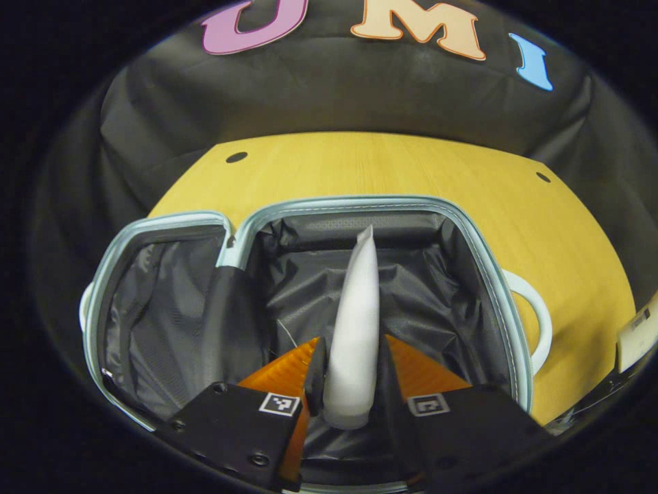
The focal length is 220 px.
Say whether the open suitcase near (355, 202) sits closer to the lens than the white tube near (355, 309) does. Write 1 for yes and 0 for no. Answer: 0
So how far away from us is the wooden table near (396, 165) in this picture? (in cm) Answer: Approximately 38.8 cm.
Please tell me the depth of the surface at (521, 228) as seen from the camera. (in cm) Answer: Maybe 26.8 cm.
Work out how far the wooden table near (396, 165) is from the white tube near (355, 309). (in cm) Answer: Approximately 36.2 cm.
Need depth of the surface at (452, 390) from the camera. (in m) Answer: The surface at (452, 390) sits about 0.060 m away.
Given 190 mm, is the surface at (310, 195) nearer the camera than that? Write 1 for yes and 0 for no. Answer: 0
